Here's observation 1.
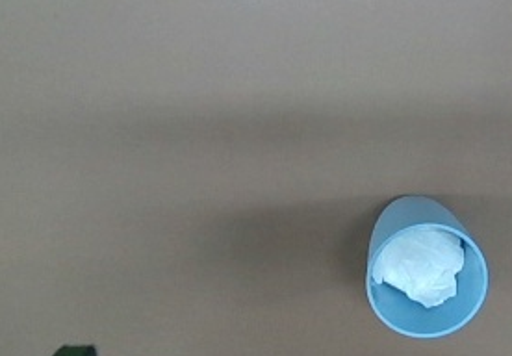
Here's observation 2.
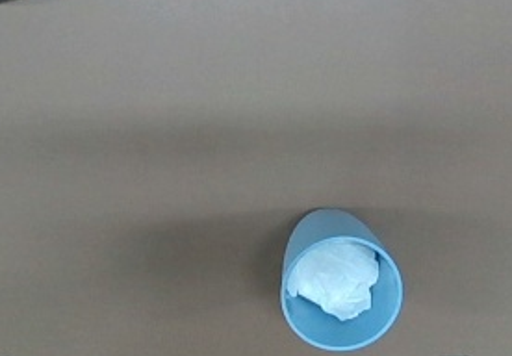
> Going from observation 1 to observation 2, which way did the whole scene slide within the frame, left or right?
left
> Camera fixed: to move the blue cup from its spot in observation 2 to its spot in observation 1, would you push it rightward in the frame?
yes
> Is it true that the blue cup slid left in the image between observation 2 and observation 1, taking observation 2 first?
no
